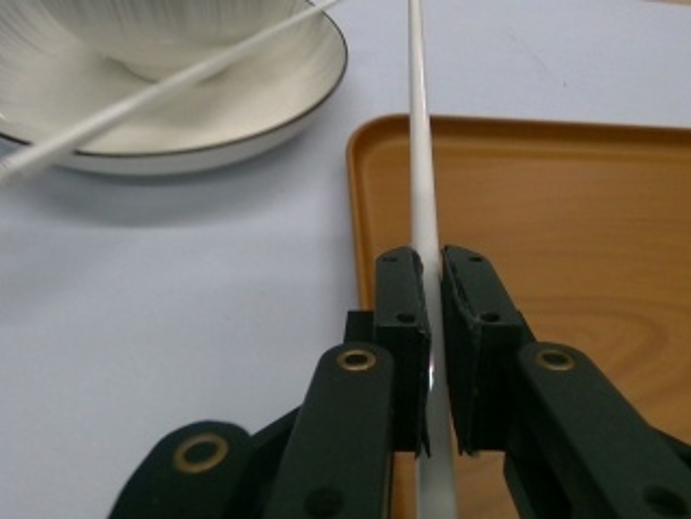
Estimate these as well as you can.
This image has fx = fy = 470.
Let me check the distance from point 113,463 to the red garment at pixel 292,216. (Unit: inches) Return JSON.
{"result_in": null}
